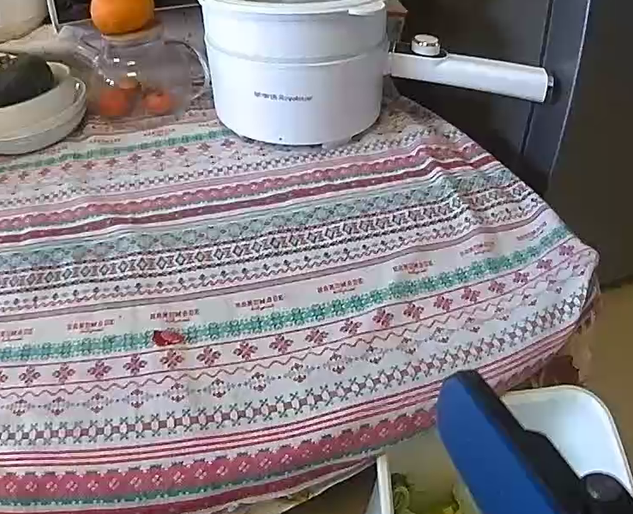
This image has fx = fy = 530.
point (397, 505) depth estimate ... 46.2 cm.
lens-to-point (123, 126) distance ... 64.0 cm.
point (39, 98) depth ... 55.2 cm.
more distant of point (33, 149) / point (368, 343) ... Point (33, 149).
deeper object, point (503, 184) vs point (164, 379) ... Point (503, 184).
